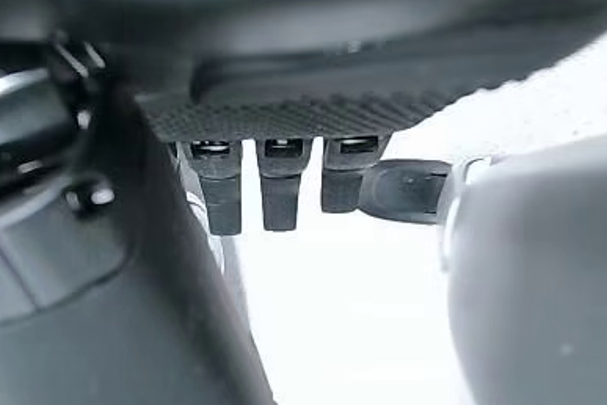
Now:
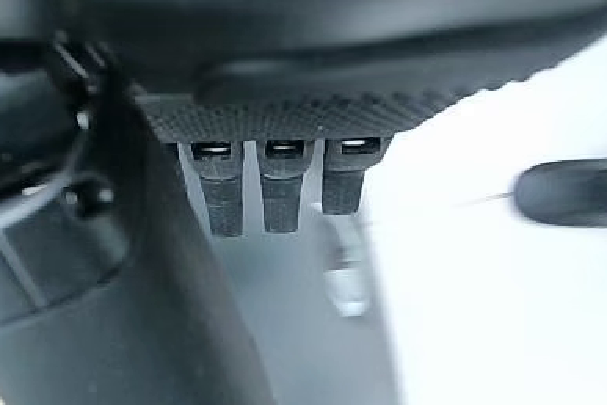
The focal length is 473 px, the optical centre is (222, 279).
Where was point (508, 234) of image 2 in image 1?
[344, 232]
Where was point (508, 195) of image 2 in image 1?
hidden
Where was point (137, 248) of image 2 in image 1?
on the gripper
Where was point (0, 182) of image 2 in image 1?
on the gripper
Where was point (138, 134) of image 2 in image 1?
on the gripper
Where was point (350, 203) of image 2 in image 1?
on the gripper
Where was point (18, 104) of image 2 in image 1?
on the gripper
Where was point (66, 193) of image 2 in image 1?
on the gripper
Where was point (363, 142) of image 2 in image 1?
on the gripper
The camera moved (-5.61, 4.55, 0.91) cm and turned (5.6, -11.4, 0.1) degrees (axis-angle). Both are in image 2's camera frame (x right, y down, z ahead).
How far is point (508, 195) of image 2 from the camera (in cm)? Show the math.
Match in image 1: hidden, so can't triangulate
Depth by eye ≈ 51.0 cm
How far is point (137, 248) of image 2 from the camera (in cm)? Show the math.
Match in image 1: it moves with the camera, so can't triangulate
Depth by eye ≈ 6.0 cm
